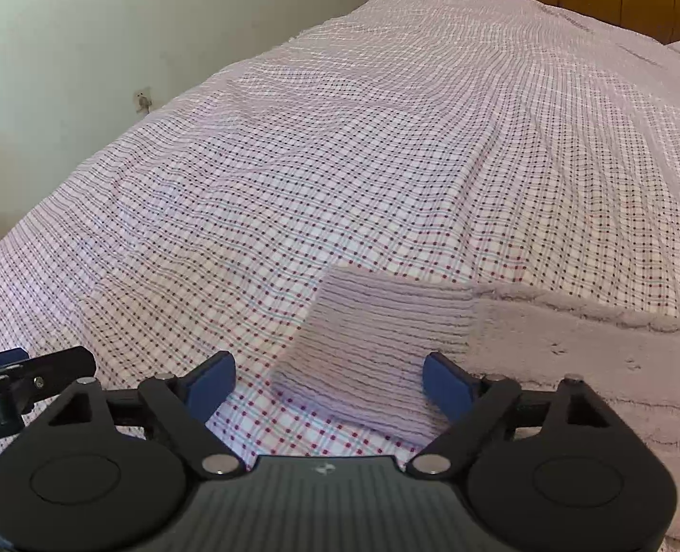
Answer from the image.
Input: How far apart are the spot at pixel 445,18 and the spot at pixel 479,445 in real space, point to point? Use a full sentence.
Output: The straight-line distance between the spot at pixel 445,18 and the spot at pixel 479,445 is 748 mm.
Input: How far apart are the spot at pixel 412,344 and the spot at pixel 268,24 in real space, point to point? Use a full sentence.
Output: The straight-line distance between the spot at pixel 412,344 and the spot at pixel 268,24 is 1991 mm.
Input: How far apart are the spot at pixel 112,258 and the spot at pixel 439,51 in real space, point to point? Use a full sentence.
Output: The straight-line distance between the spot at pixel 112,258 and the spot at pixel 439,51 is 465 mm.
